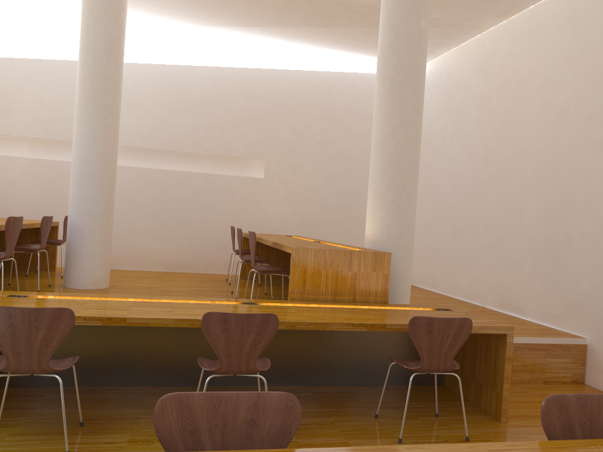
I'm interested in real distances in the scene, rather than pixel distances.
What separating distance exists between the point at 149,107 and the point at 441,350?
5.46 metres

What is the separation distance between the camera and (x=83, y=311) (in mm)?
2817

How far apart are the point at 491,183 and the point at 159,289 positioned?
3772 mm

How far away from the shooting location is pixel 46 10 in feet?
21.7

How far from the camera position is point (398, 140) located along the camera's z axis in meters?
4.37

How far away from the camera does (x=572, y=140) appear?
4.62 meters

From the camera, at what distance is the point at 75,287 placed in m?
5.07

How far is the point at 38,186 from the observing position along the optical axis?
672cm

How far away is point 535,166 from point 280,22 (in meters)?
3.41

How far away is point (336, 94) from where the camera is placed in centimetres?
758

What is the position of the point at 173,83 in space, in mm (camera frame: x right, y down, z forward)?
(-1733, -1932, 7065)

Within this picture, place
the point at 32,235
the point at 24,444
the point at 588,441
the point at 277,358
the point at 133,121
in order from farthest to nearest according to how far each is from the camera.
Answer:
the point at 133,121 > the point at 32,235 > the point at 277,358 > the point at 24,444 > the point at 588,441

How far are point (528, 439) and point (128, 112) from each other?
5996 mm

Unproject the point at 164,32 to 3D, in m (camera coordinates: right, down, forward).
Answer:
(-1.85, -2.62, 7.05)

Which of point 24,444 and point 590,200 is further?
point 590,200

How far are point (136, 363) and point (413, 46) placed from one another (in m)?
3.28

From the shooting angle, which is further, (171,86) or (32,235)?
(171,86)

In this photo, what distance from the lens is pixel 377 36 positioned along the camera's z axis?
6590 millimetres

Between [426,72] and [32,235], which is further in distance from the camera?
[426,72]

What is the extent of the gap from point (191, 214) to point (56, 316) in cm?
479

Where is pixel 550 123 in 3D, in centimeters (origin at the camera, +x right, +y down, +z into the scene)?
(234, -96, 492)

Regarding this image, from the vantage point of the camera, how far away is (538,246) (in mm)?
4970

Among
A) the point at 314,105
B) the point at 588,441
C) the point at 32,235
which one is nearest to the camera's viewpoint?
the point at 588,441
